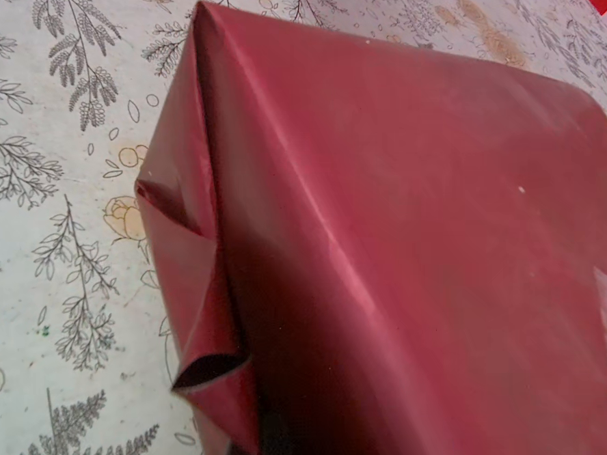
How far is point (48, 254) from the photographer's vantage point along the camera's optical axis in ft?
0.496

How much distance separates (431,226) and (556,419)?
0.042 metres

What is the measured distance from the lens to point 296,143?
3.72 inches

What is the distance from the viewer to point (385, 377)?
0.267ft

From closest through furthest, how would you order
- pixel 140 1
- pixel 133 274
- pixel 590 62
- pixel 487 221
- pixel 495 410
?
pixel 495 410
pixel 487 221
pixel 133 274
pixel 140 1
pixel 590 62

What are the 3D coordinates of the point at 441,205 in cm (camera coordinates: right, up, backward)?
(3.1, 0.5, -11.1)

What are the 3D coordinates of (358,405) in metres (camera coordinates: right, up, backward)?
(0.009, -0.027, -0.082)

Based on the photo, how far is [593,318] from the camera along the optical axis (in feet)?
0.414

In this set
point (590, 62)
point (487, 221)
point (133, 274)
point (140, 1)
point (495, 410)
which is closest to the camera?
point (495, 410)

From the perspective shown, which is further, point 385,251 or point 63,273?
point 63,273

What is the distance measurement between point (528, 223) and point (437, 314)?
5.3cm

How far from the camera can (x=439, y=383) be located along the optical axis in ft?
0.280

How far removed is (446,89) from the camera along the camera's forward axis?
0.143m

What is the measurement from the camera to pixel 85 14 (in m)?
0.202

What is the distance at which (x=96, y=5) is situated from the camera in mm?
207

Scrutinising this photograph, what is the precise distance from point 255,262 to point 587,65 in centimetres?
46.7

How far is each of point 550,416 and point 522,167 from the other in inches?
2.79

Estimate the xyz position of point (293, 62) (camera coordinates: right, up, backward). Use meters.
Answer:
(-0.003, 0.038, -0.109)

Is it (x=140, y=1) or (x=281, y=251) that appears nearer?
(x=281, y=251)

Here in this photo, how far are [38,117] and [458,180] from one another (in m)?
0.154

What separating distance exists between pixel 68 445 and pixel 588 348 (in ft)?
0.457

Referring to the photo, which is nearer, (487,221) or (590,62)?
(487,221)

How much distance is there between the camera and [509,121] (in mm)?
157
